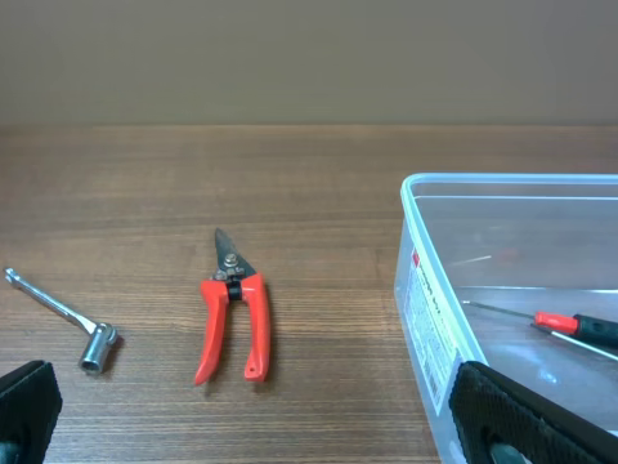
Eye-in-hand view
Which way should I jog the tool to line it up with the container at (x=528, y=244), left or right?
right

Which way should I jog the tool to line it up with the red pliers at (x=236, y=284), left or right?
left

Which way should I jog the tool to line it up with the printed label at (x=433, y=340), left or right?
right

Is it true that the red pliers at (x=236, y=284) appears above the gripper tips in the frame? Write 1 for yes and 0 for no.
1

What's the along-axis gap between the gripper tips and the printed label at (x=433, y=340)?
9.6 cm

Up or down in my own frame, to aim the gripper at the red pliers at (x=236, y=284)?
down

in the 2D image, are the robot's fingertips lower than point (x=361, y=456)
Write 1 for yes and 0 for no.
0

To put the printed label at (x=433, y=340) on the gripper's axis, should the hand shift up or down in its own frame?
down

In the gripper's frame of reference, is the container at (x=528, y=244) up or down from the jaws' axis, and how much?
down by 7.1 cm

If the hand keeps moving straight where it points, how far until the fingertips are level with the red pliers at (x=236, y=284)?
21.4 cm

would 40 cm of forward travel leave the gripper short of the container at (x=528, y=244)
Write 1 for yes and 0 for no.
0

